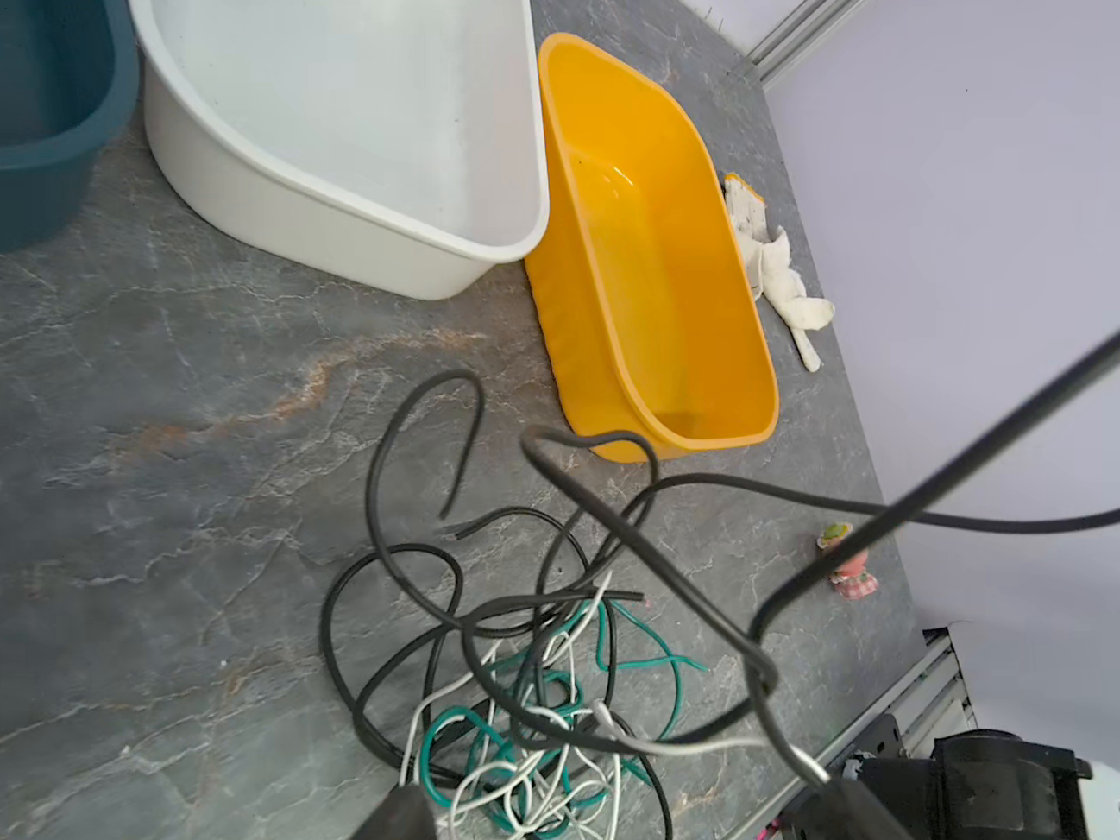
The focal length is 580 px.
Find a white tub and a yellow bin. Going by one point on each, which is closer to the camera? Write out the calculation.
White tub: pixel (342, 102), depth ≈ 29.8 cm
Yellow bin: pixel (647, 314), depth ≈ 43.5 cm
Depths: 29.8 < 43.5
Closer to the camera: white tub
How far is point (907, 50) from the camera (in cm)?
67.0
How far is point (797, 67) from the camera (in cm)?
75.4
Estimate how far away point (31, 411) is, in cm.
19.0
